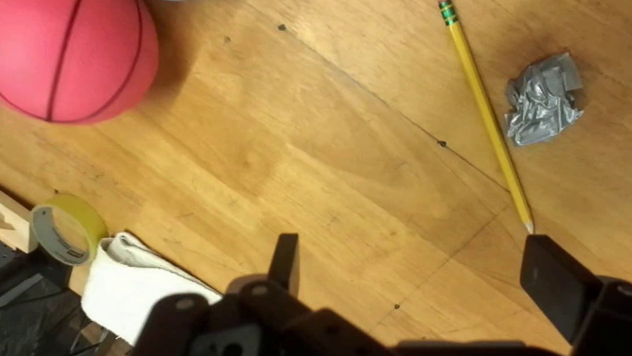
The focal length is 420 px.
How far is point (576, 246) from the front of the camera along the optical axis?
11.86 inches

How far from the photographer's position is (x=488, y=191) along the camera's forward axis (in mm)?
307

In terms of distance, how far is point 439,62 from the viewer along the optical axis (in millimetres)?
281

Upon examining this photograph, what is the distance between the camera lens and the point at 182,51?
1.141 ft

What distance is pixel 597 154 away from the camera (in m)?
0.270

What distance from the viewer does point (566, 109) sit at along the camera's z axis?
244 mm

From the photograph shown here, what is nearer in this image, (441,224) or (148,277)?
(441,224)

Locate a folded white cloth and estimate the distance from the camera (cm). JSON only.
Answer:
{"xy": [129, 288], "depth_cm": 49.0}

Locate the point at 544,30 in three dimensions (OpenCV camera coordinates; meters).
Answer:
(0.139, -0.090, 0.251)

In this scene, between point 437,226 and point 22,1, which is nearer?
point 22,1

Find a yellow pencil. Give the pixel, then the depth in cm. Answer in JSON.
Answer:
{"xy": [486, 109], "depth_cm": 27.7}

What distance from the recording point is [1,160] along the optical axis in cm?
49.2

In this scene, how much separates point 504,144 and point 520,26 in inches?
3.01

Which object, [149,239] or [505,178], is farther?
[149,239]

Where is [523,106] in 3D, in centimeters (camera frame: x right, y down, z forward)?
(12.9, -4.5, 25.6)

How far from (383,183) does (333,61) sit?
0.337 feet

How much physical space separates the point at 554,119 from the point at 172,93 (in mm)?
297

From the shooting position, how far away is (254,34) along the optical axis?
0.319m

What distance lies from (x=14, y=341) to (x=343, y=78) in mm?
1768
